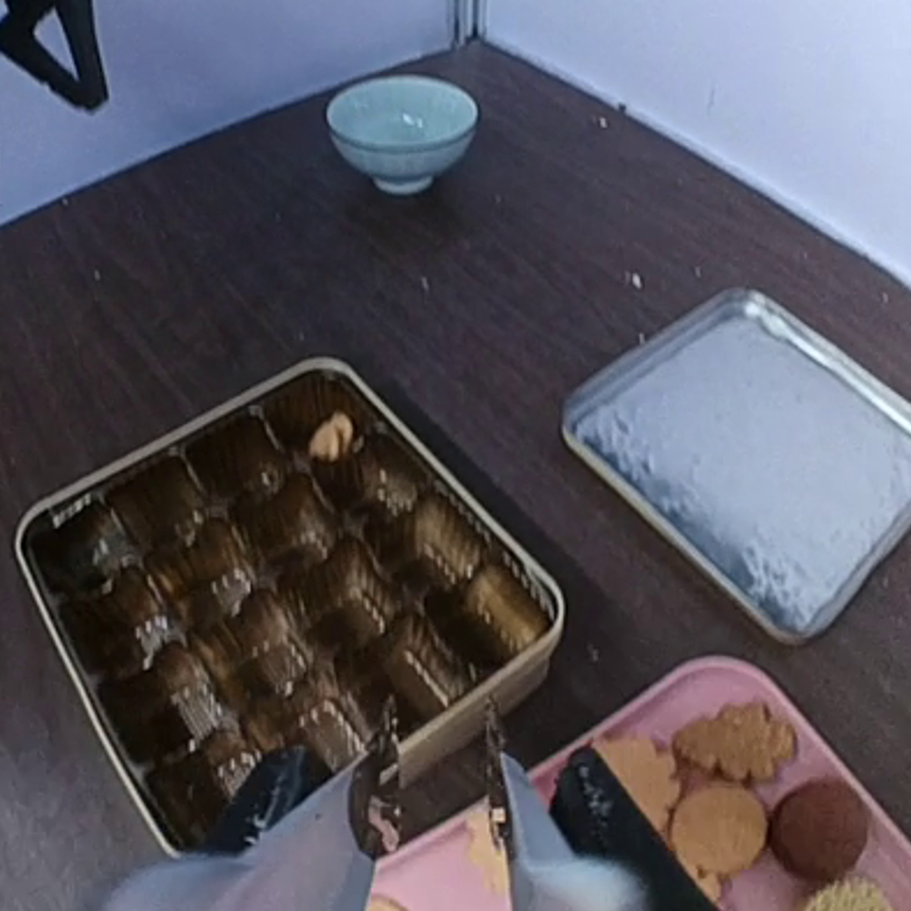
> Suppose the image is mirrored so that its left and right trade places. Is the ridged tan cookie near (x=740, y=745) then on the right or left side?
left
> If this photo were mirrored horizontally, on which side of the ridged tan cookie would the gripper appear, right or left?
right
